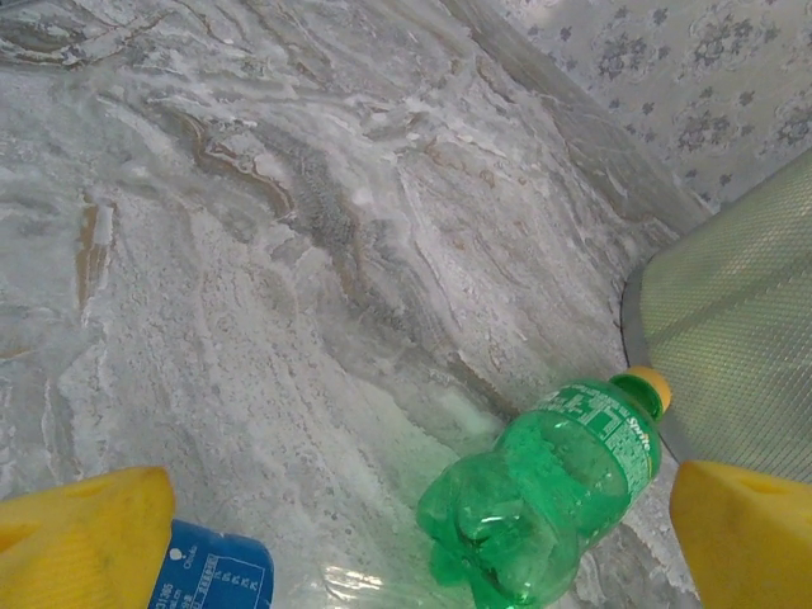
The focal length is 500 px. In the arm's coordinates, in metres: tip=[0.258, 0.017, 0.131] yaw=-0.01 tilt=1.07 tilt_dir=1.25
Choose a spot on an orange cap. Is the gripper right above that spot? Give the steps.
Orange cap: at (656, 385)
Where the gripper would land: (262, 547)
Offset right in the picture ≈ 0.185 m
Offset up in the picture ≈ 0.083 m
Picture right, in the arm's axes = (cos(yaw), sin(yaw)) = (cos(-0.01), sin(-0.01)) = (1.000, -0.010)
Picture up, in the arm's axes = (-sin(yaw), cos(yaw)) = (0.010, 1.000)
Move = offset right × picture right + offset up × picture up = 0.185 × (1.000, -0.010) + 0.083 × (0.010, 1.000) = (0.186, 0.081) m
Goal = tip + move = (0.258, 0.017) + (0.186, 0.081) = (0.444, 0.098) m
Distance to move = √(0.186² + 0.081²) = 0.203 m
Lined up (within 0.02 m)? 0.203 ≥ 0.02, so no
